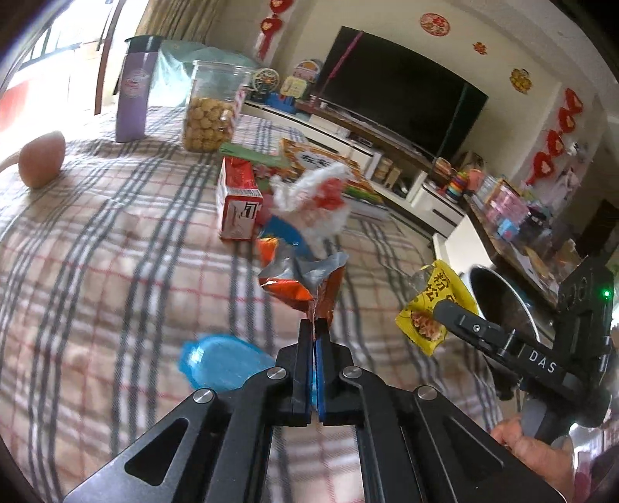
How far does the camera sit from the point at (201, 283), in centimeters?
16.9 cm or so.
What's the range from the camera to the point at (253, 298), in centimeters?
17.8 cm.
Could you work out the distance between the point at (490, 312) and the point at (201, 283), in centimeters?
47.2 cm
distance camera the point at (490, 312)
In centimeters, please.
Approximately 36.1 cm.
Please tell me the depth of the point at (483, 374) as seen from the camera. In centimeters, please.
The camera is 19.9 cm from the point at (483, 374).
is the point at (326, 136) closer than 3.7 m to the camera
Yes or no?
yes
